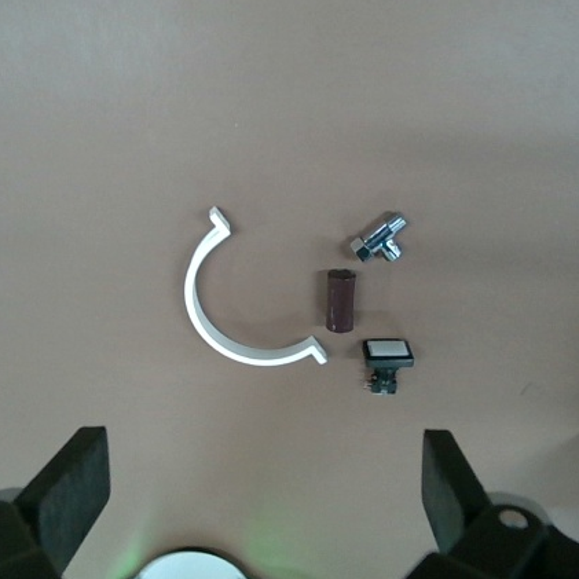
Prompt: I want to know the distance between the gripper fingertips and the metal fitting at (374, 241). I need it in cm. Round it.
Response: Distance is 39 centimeters.

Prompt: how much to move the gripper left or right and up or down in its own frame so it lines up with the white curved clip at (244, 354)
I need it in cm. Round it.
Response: You'd move 5 centimeters to the left and 8 centimeters down.

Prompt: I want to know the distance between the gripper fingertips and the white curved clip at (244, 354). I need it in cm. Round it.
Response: Distance is 41 centimeters.

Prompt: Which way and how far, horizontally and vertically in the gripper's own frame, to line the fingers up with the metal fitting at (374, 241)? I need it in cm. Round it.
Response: Aligning the claw with the metal fitting at (374, 241) in the tool frame takes 9 centimeters to the right and 5 centimeters up.

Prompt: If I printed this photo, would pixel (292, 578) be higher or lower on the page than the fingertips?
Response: Pixel (292, 578) is lower in the photo.

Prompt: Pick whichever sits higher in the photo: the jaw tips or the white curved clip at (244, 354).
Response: The white curved clip at (244, 354) is higher in the photo.

